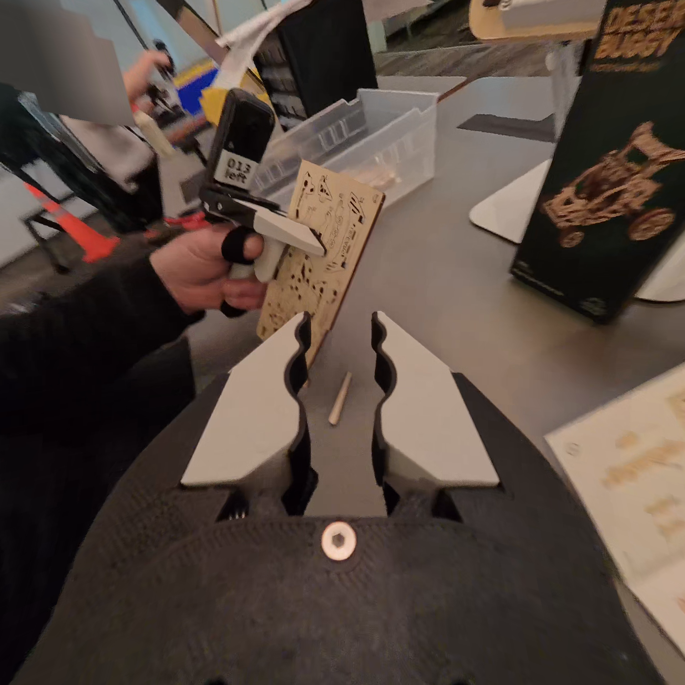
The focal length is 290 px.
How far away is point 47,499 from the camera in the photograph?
237 mm

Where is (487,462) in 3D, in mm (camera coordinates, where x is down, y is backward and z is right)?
(28, -67, 34)

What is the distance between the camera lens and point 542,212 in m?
0.233

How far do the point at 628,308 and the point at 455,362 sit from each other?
141 millimetres

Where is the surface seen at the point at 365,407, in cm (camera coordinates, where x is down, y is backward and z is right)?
(5.9, -25.9, 2.0)

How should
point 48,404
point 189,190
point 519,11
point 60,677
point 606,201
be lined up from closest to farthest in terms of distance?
1. point 60,677
2. point 606,201
3. point 519,11
4. point 48,404
5. point 189,190

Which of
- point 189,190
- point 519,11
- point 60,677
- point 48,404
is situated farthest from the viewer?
point 189,190

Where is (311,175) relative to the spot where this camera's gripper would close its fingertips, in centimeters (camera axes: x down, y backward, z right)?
(-11.5, -7.0, -2.4)

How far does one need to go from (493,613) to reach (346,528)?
0.96 inches

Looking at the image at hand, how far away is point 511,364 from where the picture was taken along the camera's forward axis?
239 millimetres

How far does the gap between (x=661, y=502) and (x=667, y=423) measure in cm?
4.1

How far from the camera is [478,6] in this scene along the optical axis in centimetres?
26.8

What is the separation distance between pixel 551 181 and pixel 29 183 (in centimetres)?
389.7

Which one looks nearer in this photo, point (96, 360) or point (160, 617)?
point (160, 617)

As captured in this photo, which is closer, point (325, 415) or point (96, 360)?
point (325, 415)

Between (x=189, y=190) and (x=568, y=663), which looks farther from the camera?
(x=189, y=190)

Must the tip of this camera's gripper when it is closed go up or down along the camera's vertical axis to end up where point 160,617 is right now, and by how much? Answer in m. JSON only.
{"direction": "down", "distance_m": 0.054}

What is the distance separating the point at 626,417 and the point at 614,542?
65 millimetres

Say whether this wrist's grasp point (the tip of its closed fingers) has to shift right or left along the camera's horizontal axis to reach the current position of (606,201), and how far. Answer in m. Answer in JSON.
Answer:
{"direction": "right", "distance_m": 0.176}

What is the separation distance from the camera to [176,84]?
62.92 inches

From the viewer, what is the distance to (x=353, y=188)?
19.6cm

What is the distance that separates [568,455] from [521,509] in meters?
0.126

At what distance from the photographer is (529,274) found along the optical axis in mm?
265

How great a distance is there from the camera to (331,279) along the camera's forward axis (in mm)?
221

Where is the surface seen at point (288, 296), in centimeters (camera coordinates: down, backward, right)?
(-4.1, -25.4, -4.8)

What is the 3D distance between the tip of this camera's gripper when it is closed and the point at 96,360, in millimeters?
312

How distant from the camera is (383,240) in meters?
0.398
